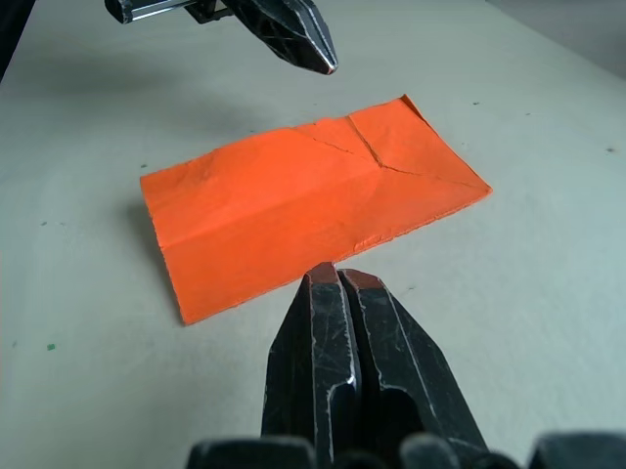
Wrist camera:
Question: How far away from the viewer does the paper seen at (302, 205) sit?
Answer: 17.3 cm

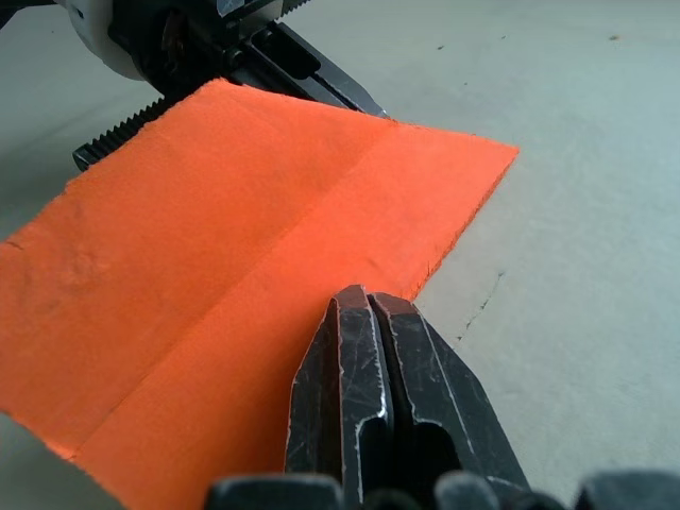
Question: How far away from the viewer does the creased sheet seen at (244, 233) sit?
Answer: 12.4 cm

